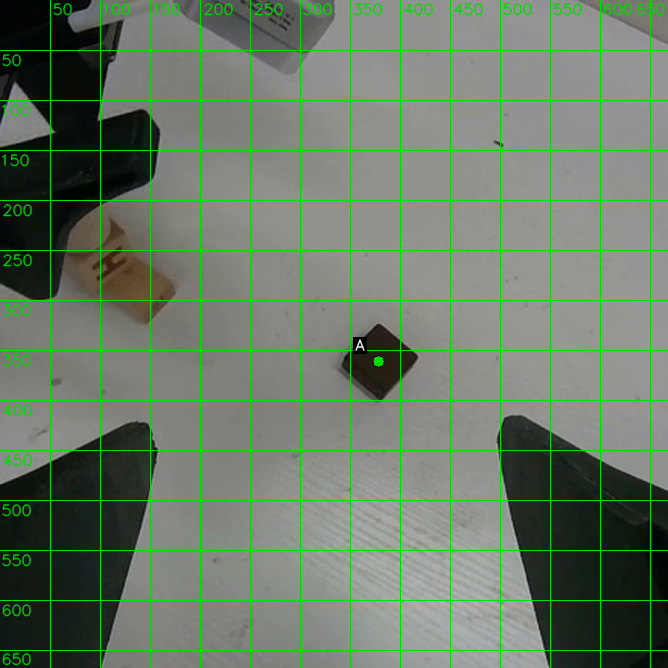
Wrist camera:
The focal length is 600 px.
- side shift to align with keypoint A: right by 0.023 m
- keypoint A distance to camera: 0.324 m
